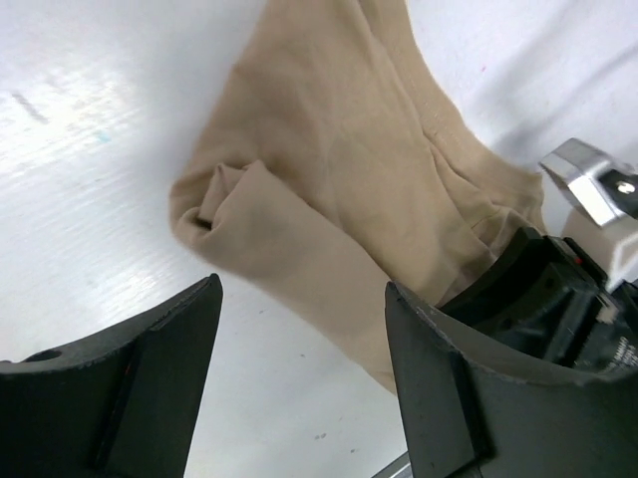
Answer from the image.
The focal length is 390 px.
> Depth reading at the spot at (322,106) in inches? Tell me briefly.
Maybe 9.1 inches.
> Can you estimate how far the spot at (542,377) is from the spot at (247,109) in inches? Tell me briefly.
Best guess: 7.8 inches.
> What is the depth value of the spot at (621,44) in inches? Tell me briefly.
It's 11.7 inches away.
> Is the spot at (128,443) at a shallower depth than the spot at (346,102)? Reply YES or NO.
YES.
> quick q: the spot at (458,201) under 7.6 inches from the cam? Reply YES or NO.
NO.
